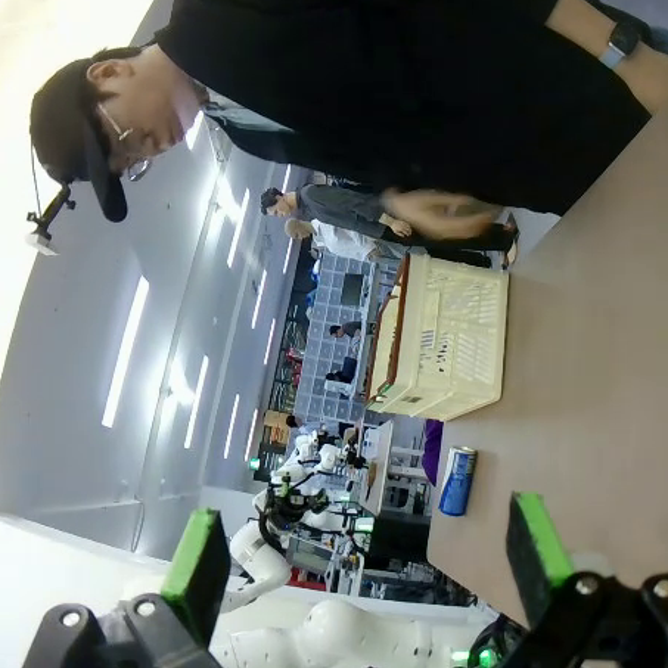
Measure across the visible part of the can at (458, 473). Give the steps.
Actual size ≈ 12.9 cm
Opposite edges: (451, 514), (464, 446)
Size in the image = √((464 − 451)² + (514 − 446)²) = 69 px
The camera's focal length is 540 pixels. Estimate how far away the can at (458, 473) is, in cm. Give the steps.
Depth = focal length × actual size ÷ size in the image = 540 × 12.9 ÷ 69 = 101.0 cm
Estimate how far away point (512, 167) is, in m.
0.655
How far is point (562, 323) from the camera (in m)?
0.674
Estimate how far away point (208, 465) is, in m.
5.122
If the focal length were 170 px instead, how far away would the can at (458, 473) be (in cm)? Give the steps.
Depth = focal length × actual size ÷ size in the image = 170 × 12.9 ÷ 69 = 31.8 cm
